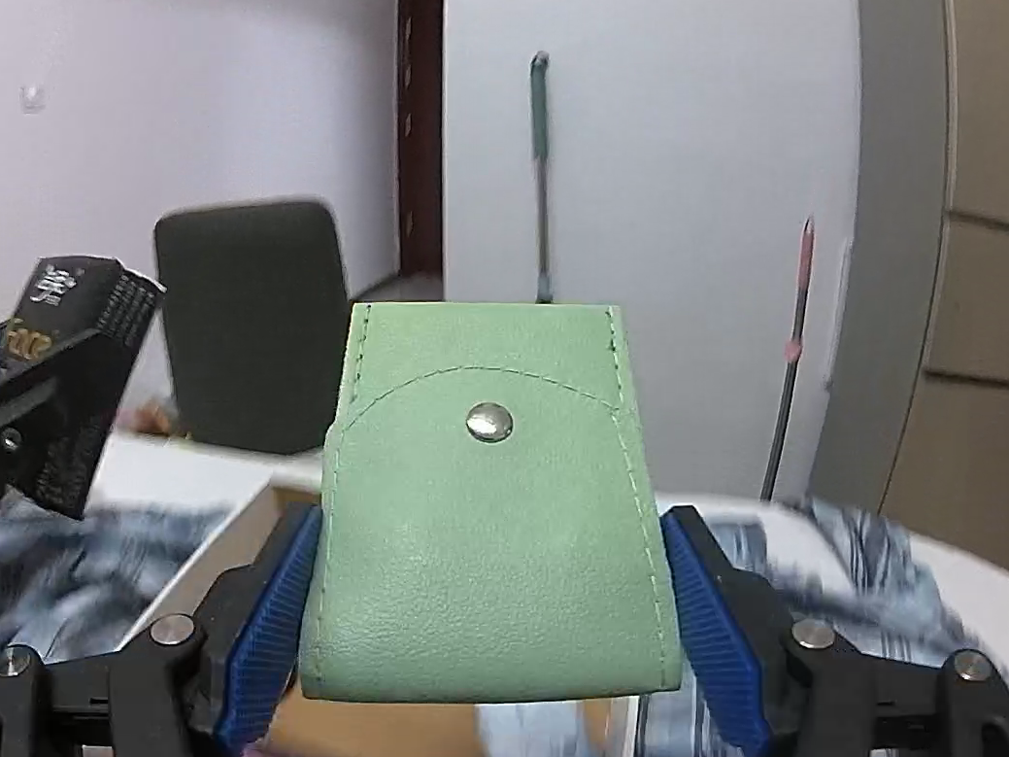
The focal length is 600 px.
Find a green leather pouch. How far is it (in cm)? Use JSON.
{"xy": [490, 557], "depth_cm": 10.8}
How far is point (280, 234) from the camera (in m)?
0.994
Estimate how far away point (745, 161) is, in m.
1.167
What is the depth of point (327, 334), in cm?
113.3
